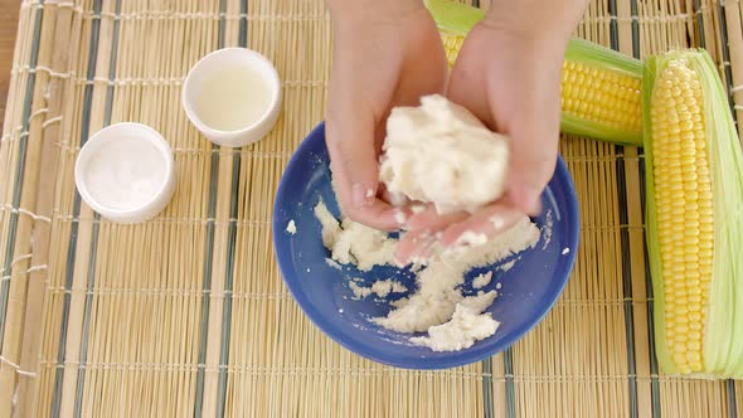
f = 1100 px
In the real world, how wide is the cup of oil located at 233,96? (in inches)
Approx. 2.5in.

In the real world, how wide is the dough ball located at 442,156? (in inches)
Approx. 2.7in.

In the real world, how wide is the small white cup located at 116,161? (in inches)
Approx. 2.6in.

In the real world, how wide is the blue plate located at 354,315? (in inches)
Approx. 6.9in.

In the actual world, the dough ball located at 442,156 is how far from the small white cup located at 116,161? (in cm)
Approx. 24.1cm.

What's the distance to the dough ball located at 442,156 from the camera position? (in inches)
Approx. 23.1in.

